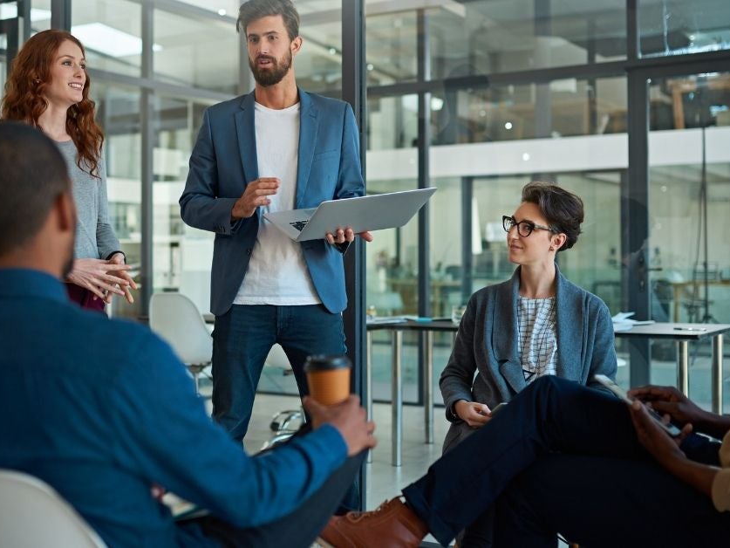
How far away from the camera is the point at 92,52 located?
495 cm

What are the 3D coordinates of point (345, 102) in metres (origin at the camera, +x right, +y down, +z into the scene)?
(-0.06, -0.55, 3.05)

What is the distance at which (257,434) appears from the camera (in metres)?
3.79

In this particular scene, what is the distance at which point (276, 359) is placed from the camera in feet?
15.3

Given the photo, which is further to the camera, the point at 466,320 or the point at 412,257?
the point at 412,257

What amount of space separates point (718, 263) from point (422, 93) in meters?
1.88

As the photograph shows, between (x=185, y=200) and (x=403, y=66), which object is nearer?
(x=185, y=200)

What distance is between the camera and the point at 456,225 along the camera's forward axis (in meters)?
5.31

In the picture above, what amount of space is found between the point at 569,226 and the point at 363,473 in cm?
122

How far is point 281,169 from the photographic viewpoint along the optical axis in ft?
9.61

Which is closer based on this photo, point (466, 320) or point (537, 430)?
point (537, 430)

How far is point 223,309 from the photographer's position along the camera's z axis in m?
2.81

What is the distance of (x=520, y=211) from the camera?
288 centimetres

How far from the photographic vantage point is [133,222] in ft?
19.2

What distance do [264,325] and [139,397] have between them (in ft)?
5.32

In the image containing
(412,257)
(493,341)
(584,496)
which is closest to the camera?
(584,496)

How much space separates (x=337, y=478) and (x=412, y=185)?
12.5 feet

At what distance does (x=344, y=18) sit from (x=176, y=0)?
1544 mm

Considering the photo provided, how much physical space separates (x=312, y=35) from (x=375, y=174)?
1.17 m

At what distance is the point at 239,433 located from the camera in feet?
9.29

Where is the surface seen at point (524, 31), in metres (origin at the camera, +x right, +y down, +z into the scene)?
(0.80, -1.22, 4.77)

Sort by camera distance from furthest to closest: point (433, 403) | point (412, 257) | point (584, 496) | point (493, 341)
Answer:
point (412, 257)
point (433, 403)
point (493, 341)
point (584, 496)

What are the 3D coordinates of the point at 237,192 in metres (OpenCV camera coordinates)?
(-0.39, -0.25, 2.89)
